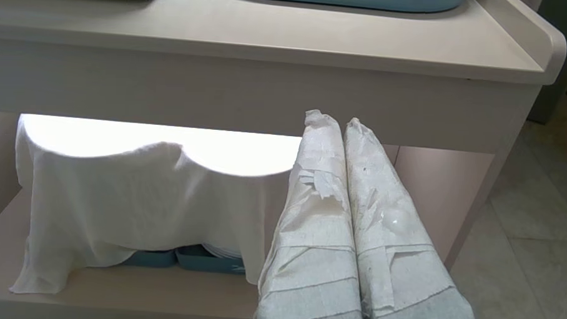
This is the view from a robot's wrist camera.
Let me know the depth of the surface at (221,57). Round it. 38 cm from the camera.
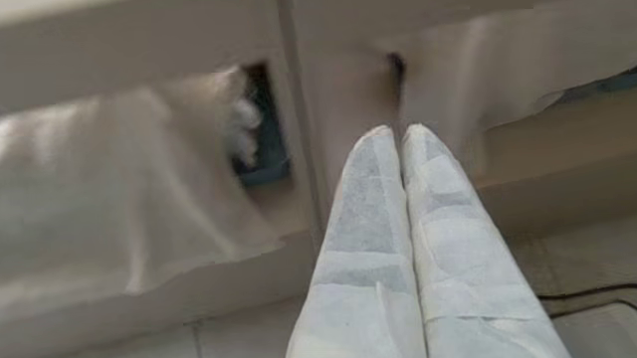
Let me know the depth of the surface at (294,142). Round it. 57 cm from the camera.
